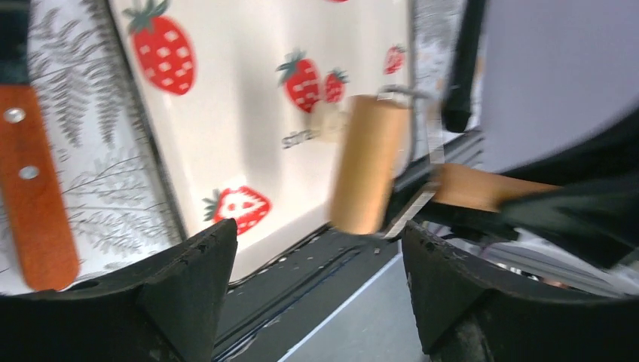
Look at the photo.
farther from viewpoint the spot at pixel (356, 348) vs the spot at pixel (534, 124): spot at pixel (534, 124)
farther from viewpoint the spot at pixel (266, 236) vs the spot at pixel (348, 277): spot at pixel (348, 277)
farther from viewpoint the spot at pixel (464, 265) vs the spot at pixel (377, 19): spot at pixel (377, 19)
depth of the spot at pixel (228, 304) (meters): 0.302
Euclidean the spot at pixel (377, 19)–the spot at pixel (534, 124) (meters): 0.471
